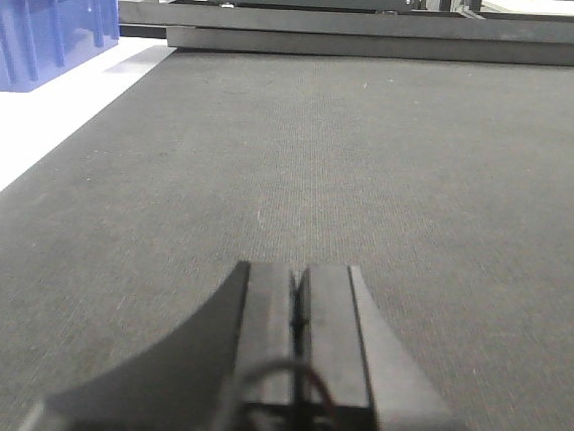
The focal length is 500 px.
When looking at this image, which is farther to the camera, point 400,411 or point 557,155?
point 557,155

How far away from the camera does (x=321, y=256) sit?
0.366 meters

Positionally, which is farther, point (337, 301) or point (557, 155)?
point (557, 155)

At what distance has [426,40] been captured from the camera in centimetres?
99.0

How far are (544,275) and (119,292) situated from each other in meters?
0.292

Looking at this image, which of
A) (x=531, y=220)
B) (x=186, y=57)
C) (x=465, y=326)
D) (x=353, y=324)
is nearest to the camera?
(x=353, y=324)

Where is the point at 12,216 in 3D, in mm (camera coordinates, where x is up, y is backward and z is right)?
(0, -413, -226)

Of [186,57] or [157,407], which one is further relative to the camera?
[186,57]

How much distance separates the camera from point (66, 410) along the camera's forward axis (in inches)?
2.42

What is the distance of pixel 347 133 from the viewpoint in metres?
0.609

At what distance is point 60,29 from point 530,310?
32.77 inches

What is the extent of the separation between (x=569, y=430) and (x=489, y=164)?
1.125 ft

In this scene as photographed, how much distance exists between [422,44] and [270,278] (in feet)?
3.261

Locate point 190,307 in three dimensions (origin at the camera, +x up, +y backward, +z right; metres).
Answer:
(-0.057, -0.311, -0.060)

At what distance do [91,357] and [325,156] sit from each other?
338mm

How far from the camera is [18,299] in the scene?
1.033 feet

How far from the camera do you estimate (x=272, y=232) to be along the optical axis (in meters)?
0.396

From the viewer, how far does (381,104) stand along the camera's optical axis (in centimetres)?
71.9

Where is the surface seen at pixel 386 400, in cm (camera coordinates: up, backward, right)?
(-2.7, -7.4, 1.4)

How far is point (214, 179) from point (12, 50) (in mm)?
488

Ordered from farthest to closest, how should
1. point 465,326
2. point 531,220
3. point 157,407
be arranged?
1. point 531,220
2. point 465,326
3. point 157,407

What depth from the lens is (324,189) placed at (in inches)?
18.47

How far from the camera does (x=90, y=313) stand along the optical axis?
30.4 cm
